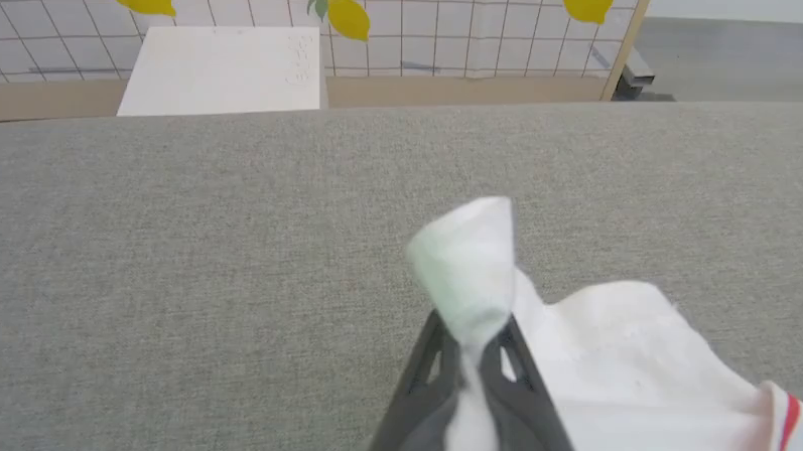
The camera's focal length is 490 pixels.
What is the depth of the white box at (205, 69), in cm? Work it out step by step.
Real span ≈ 23.1 cm
Endpoints: (132, 71), (325, 68)
Span in the image = √((325 - 132)² + (71 - 68)²) = 193 px
Depth = focal length · real span / span in the image = 490 · 23.1 / 193 = 58.6 cm
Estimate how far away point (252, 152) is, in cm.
21.5
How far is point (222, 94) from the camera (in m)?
0.566
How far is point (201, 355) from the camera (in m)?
0.153
